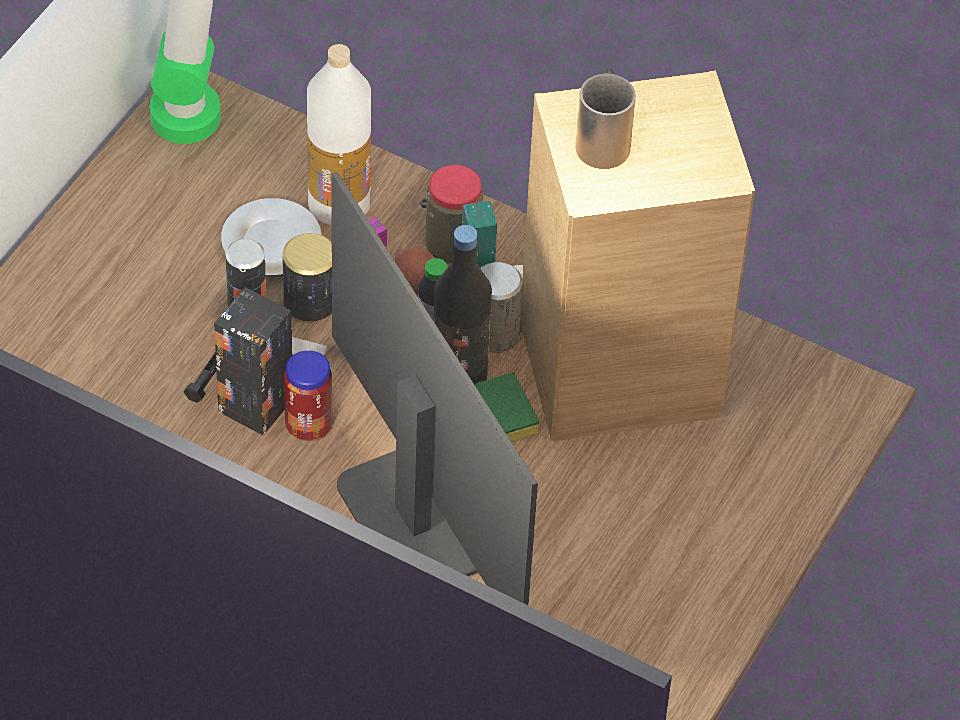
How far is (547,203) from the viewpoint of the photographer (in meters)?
4.34

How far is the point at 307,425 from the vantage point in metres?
4.52

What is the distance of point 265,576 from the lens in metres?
4.18

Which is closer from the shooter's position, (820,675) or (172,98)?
(172,98)

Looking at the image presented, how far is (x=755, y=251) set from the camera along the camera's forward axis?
5.63 metres

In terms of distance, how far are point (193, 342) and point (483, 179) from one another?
1.16 meters

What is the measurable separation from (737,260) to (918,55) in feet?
5.54

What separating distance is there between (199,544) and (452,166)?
0.76 meters

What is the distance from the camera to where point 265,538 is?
13.513ft

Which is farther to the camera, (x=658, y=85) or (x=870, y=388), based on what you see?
(x=870, y=388)

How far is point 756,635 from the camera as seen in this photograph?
4.38m

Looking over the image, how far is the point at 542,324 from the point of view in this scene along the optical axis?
14.785 feet

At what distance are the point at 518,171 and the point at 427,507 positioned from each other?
140.9 centimetres

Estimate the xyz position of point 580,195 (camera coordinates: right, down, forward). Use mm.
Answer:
(125, -205, 4221)

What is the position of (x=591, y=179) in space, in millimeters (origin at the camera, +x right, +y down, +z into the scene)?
(139, -226, 4238)

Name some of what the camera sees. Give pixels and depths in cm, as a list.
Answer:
- can [308, 277]: 459.7 cm

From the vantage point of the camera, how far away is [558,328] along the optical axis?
14.397ft

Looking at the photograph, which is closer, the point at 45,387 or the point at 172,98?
the point at 45,387
